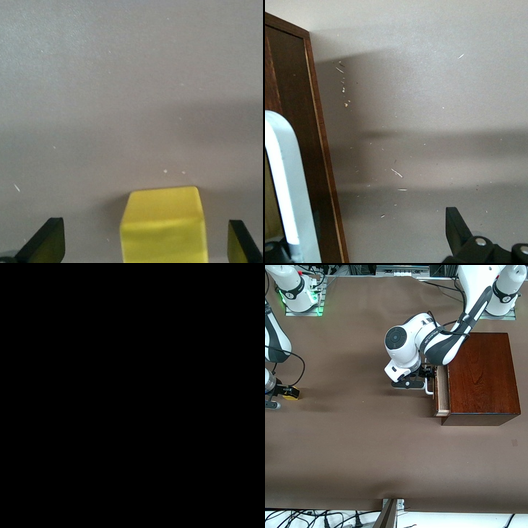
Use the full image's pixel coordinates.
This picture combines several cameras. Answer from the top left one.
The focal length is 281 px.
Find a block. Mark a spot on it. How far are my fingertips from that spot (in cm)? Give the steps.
Where the fingertips would meet: pixel (148, 227), depth ≈ 16.4 cm
Block: pixel (166, 241), depth ≈ 16.1 cm
Ahead = object depth - fingertip depth = 16.1 - 16.4 = -0.3 cm
Right of the fingertips ≈ 1.0 cm
Down from the fingertips ≈ 0.7 cm
Total distance = sqrt(ahead^2 + right^2 + down^2) = sqrt((-0.3)^2 + 1.0^2 + 0.7^2) = 1.3 cm
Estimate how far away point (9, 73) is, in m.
0.192
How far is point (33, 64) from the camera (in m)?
0.191
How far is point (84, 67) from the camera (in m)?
0.191
